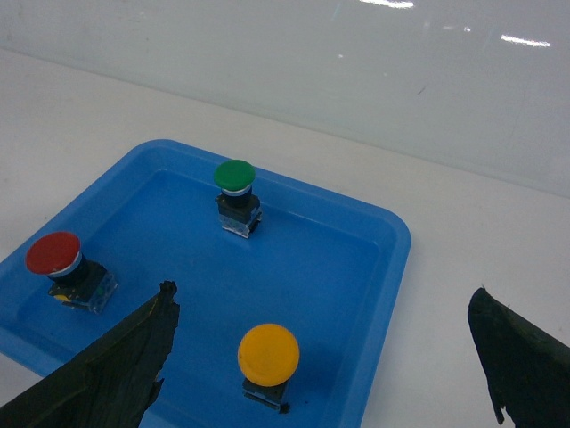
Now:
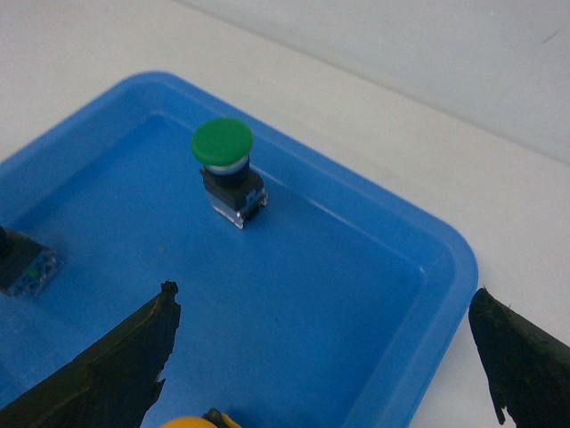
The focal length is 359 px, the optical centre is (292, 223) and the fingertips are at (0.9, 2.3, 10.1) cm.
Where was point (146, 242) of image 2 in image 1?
[178, 258]
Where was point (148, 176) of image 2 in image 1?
[165, 214]
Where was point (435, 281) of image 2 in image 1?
[384, 248]
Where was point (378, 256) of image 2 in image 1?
[345, 240]
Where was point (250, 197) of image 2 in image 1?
[253, 213]
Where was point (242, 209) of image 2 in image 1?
[248, 223]
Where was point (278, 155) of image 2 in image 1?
[263, 184]
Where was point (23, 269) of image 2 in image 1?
[96, 287]
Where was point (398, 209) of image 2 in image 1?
[352, 206]
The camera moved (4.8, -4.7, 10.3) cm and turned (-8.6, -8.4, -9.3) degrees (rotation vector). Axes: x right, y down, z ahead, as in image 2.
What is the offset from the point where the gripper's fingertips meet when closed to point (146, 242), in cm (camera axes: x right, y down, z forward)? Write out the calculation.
Match in image 1: (178, 258)
Lens distortion: small
With the camera's turn undone = (178, 258) rotated by (8.6, 8.4, 9.3) degrees = (234, 190)
Parallax in x = 234 − 146 = 88 px
Pixels from centre = 234 − 292 = -58 px
Depth = (focal length × move right − pixels from centre × move ahead) / parallax = (359 × 4.8 − (-58) × 10.3) / 88 = (1723.2 − (-597.4)) / 88 = 2320.6 / 88 = 26.4 cm
Right of the camera = (x − centre x) × depth / focal length = (146 − 292) × 26.4 / 359 = -10.7 cm
Down from the camera = (y − centre y) × depth / focal length = (242 − 223) × 26.4 / 359 = 1.4 cm
Offset = (right, down, depth) − fingertips = (-10.7, 1.4, 26.4) − (0.9, 2.3, 10.1) = (-11.6, -0.9, 16.3) cm
Would closing now pinch that exact spot? no
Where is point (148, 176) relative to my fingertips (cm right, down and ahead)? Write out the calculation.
Match in image 1: (165, 214)
Lens distortion: small
With the camera's turn undone = (165, 214) rotated by (8.6, 8.4, 9.3) degrees = (227, 145)
Parallax in x = 227 − 148 = 79 px
Pixels from centre = 227 − 292 = -65 px
Depth = (focal length × move right − pixels from centre × move ahead) / parallax = (359 × 4.8 − (-65) × 10.3) / 79 = (1723.2 − (-669.5)) / 79 = 2392.7 / 79 = 30.3 cm
Right of the camera = (x − centre x) × depth / focal length = (148 − 292) × 30.3 / 359 = -12.2 cm
Down from the camera = (y − centre y) × depth / focal length = (176 − 223) × 30.3 / 359 = -4.0 cm
Offset = (right, down, depth) − fingertips = (-12.2, -4.0, 30.3) − (0.9, 2.3, 10.1) = (-13.1, -6.3, 20.2) cm
Would closing now pinch that exact spot? no
